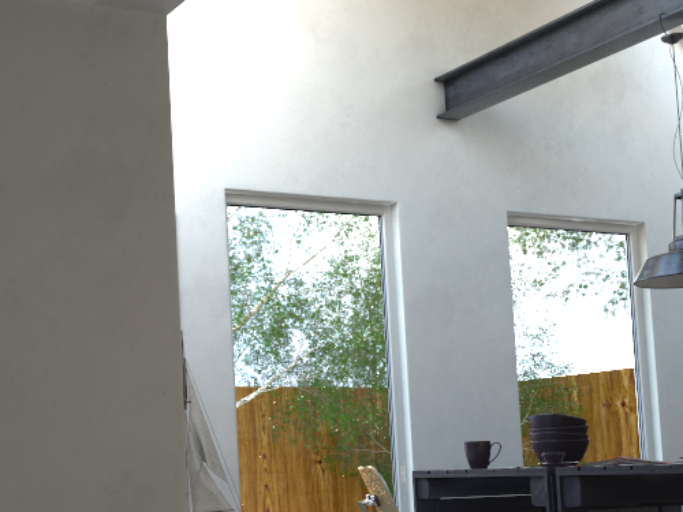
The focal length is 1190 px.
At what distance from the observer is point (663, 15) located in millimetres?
5258

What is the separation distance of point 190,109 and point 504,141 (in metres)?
1.85

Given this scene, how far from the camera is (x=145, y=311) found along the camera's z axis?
330 cm

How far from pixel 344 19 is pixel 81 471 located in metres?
3.60

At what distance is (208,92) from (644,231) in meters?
2.76

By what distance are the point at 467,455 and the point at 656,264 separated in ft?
3.46

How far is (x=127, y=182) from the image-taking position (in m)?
3.34

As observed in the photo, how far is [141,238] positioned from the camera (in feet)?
10.9

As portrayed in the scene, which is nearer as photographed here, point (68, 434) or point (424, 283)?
point (68, 434)

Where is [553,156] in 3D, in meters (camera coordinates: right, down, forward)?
(1.11, -0.52, 6.81)

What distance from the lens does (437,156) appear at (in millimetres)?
6365

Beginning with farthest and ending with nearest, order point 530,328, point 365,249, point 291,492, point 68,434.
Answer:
point 530,328
point 365,249
point 291,492
point 68,434

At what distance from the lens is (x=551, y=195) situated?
6753 millimetres

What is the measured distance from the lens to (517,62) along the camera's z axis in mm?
6031

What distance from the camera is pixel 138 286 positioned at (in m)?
3.30

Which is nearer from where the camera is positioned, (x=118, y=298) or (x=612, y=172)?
(x=118, y=298)

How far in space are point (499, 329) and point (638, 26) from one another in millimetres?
1722

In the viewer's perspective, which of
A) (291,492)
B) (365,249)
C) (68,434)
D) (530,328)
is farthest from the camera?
(530,328)

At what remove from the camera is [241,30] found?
19.1ft

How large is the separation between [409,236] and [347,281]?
1.31 ft

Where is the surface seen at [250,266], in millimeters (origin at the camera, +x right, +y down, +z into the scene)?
(-430, 50, 5730)

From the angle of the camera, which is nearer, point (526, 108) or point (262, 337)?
point (262, 337)

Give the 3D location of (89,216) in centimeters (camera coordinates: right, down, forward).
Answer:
(-69, -11, 325)
